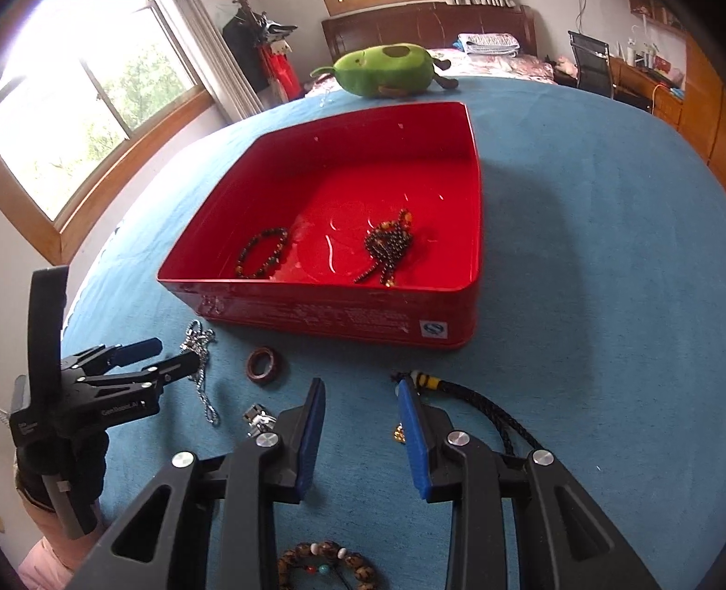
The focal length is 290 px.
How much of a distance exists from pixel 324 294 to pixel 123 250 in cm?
56.6

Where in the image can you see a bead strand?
(390, 245)

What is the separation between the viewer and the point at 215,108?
1469mm

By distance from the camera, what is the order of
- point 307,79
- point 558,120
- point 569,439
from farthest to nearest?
point 307,79 > point 558,120 > point 569,439

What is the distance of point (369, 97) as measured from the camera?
445 millimetres

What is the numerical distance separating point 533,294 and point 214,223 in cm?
29.0

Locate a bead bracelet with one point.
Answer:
[325,570]

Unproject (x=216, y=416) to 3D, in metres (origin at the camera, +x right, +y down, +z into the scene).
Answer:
(-0.114, 0.093, 0.186)

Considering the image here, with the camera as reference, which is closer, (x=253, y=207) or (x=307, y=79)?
(x=253, y=207)

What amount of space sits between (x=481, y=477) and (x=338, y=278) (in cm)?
18.5

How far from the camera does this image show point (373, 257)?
224 millimetres

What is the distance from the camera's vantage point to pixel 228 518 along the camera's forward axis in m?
0.041

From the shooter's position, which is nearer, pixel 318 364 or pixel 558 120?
pixel 318 364

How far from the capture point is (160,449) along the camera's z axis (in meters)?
0.181

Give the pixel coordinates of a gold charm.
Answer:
(399, 433)

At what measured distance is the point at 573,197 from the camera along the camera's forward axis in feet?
0.680

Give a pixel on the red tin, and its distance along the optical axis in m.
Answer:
(315, 315), 0.169 m

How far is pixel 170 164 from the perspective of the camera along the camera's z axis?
684 mm

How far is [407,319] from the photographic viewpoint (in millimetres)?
146

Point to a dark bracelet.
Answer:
[264, 252]

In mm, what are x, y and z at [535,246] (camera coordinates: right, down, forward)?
(134, -39, 192)

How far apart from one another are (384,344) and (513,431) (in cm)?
9.9
